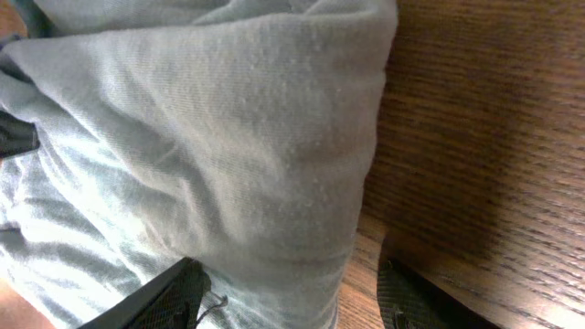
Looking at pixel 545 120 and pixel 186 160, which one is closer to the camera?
pixel 545 120

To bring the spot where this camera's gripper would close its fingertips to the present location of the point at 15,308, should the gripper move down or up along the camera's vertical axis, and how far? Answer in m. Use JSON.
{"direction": "down", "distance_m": 0.101}

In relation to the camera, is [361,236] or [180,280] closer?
[180,280]

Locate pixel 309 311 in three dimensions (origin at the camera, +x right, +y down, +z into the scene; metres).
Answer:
(0.006, 0.045, 0.090)

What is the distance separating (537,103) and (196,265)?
0.104m

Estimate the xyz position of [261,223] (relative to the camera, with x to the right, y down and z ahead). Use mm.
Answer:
(-8, 17, 84)

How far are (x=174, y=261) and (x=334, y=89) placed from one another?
0.273 ft

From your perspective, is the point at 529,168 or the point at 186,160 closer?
the point at 529,168

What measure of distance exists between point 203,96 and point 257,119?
19 millimetres

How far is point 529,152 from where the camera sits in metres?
0.075

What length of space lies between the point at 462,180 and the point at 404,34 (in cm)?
4.5

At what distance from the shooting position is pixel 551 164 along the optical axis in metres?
0.074

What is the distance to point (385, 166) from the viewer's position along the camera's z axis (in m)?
0.093

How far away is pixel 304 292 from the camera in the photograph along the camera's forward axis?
0.088 metres

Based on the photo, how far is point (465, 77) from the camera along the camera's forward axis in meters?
0.079

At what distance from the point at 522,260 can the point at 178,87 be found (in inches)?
4.31

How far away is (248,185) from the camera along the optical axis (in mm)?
85

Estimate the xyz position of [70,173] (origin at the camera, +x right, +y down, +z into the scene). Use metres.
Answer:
(-0.100, 0.004, 0.134)

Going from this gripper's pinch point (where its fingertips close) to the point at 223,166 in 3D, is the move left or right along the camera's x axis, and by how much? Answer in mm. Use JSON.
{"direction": "left", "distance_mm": 20}

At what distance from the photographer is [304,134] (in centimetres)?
7.5

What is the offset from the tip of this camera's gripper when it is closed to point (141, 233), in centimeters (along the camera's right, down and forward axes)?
(-5.7, -0.8, 1.8)

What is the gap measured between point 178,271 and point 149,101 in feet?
0.186

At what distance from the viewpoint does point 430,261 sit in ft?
0.299

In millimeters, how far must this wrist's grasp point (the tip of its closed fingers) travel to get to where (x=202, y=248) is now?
29

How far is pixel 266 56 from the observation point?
74mm
